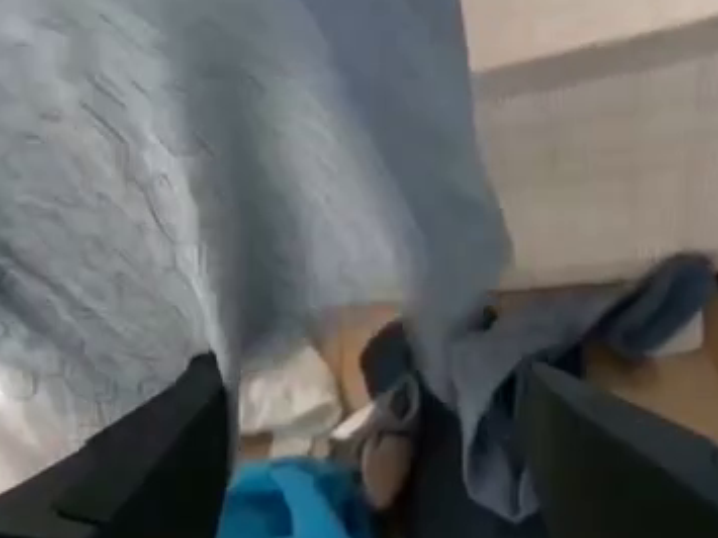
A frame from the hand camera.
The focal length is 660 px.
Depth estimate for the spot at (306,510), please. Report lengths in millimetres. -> about 337 millimetres
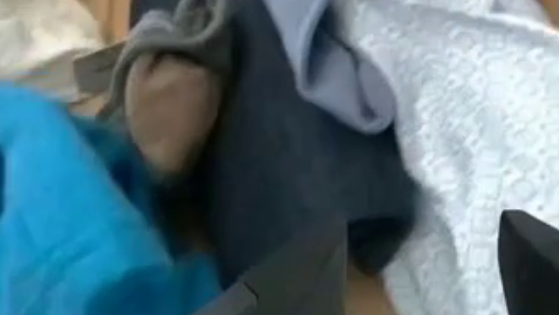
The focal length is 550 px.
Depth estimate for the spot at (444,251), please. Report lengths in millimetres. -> about 185 millimetres
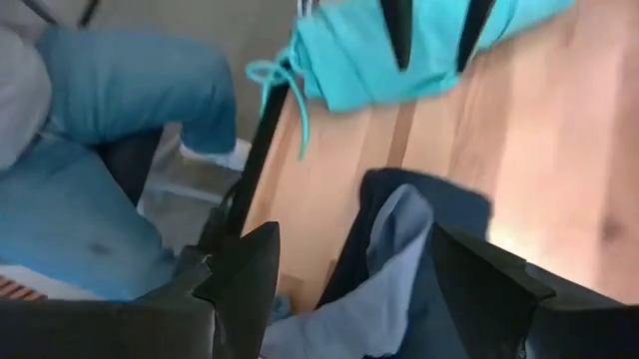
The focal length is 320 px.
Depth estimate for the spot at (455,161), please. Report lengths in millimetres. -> about 315 millimetres
